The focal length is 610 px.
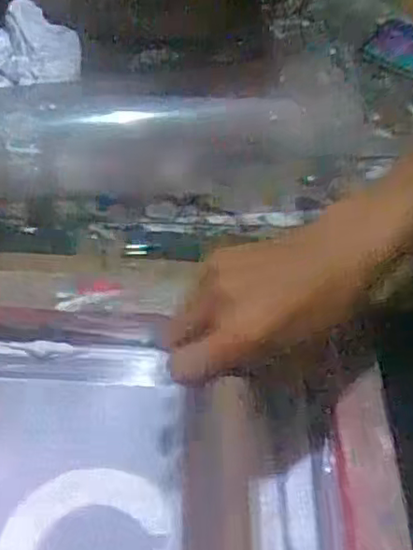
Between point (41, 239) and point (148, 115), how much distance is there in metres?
0.141

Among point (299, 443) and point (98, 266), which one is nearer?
point (299, 443)

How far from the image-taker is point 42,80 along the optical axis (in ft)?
1.882

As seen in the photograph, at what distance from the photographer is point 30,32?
57.9 cm

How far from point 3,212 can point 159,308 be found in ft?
0.599

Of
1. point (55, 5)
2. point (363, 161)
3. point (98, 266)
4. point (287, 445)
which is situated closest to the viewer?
point (287, 445)

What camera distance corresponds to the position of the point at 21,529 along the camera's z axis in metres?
0.390

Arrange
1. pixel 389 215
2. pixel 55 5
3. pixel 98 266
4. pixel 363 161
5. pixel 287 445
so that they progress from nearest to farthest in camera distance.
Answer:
pixel 389 215, pixel 287 445, pixel 98 266, pixel 363 161, pixel 55 5

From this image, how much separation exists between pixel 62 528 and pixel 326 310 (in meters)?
0.214

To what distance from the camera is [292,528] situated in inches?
15.81

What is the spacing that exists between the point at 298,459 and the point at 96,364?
0.152 meters

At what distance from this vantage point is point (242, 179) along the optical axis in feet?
1.783

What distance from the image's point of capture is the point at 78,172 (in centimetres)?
52.0

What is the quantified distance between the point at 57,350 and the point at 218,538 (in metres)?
0.165

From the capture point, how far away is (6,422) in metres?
0.422

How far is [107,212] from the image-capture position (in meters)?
0.523

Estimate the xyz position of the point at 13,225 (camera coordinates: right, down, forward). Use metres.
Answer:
(-0.168, -0.043, 0.513)

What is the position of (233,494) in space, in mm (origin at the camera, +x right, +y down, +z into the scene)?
(15, 137, 406)

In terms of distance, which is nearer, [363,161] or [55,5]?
[363,161]

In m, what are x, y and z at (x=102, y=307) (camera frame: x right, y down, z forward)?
(-0.074, 0.022, 0.428)

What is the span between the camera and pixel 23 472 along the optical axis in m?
0.407

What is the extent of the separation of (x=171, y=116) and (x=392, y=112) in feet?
0.746

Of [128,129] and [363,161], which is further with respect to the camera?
[363,161]
